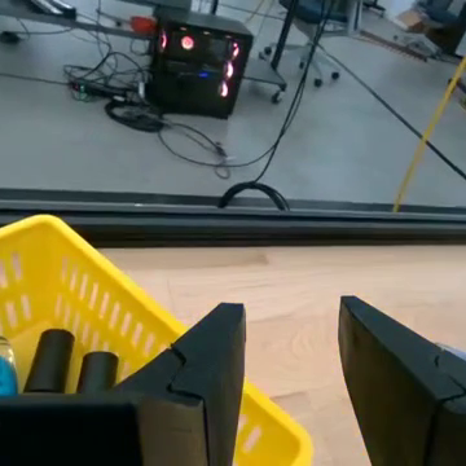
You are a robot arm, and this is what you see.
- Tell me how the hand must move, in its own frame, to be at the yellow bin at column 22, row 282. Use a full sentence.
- The gripper should go 11.5 cm left, 2.9 cm down and 7.5 cm forward.
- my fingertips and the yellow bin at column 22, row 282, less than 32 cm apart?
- Yes
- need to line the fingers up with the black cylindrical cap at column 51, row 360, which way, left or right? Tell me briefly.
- My answer: left.
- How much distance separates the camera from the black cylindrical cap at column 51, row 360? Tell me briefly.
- 18.4 cm from the camera.
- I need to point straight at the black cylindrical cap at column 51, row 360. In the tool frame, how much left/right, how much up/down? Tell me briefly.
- You'd move 9.9 cm left and 5.9 cm down.
